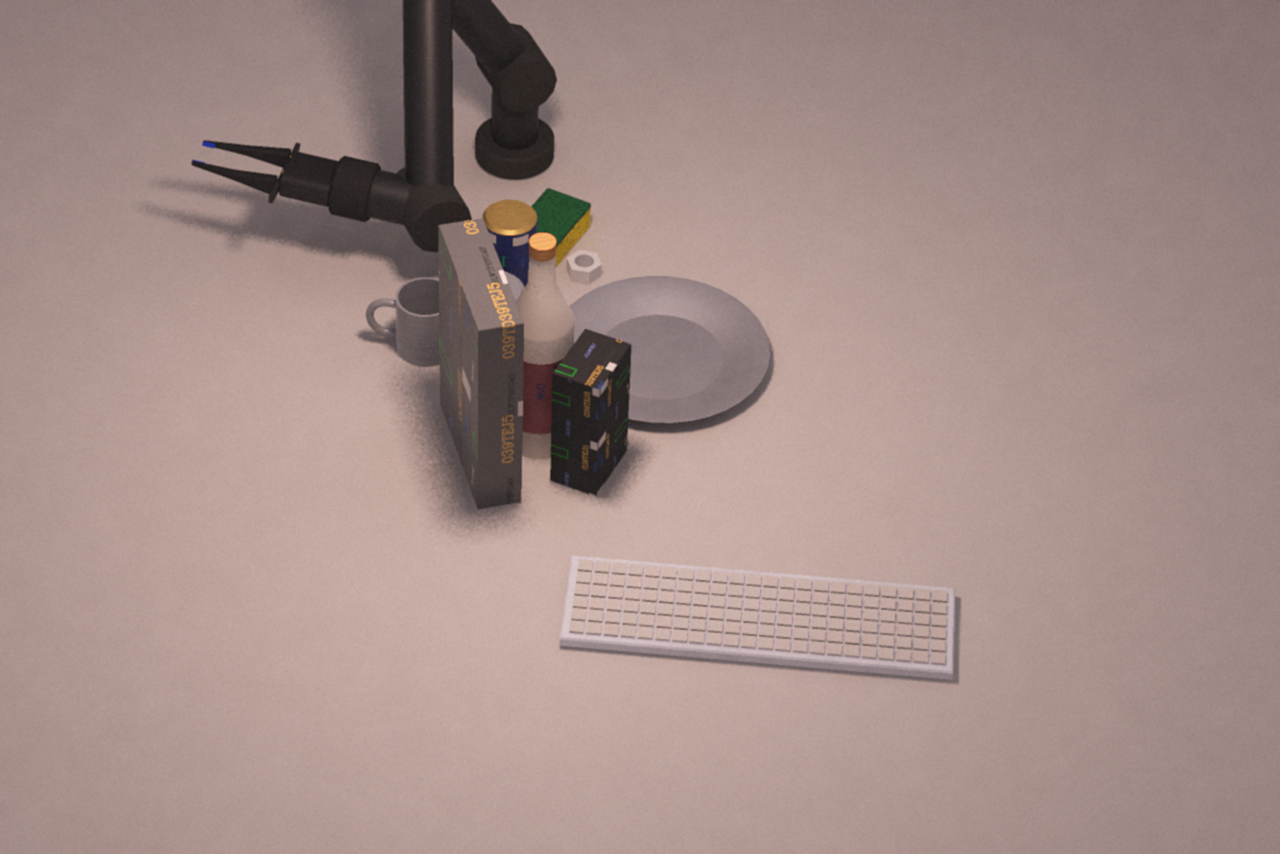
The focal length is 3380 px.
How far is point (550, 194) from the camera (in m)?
4.232
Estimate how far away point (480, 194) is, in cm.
428.8
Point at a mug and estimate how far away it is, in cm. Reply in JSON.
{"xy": [413, 321], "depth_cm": 400.3}
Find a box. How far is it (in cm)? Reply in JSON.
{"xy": [590, 412], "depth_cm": 381.3}
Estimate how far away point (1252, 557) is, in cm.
386.5
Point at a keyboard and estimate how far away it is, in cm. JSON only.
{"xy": [759, 617], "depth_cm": 375.1}
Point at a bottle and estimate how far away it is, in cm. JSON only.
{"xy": [542, 343], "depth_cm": 381.7}
